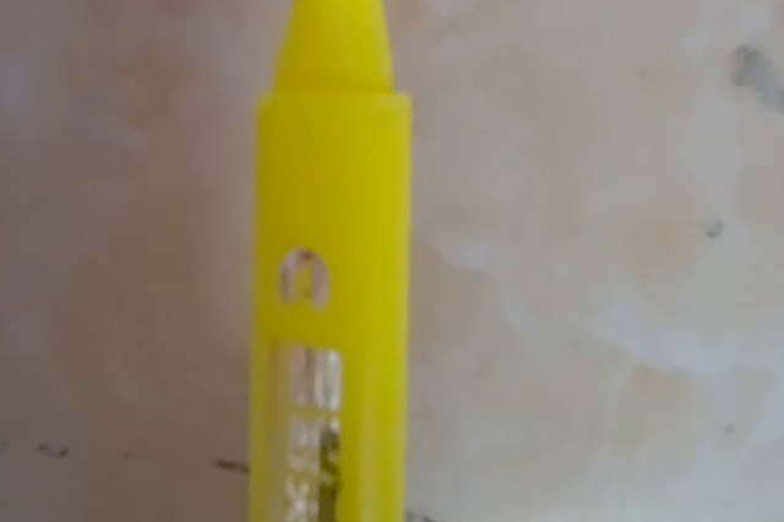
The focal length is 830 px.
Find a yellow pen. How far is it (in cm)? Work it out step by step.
Location: (341, 244)
Opposite edges: (254, 344), (406, 347)
Size in pixels = sqrt((406 - 254)^2 + (347 - 344)^2) = 152 px
Physical size ≈ 1.3 cm
Distance = focal length * physical size / size in pixels = 830 * 1.3 / 152 = 7.1 cm
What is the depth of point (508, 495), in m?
0.114
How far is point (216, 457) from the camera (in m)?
0.107
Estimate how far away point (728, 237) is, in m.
0.117
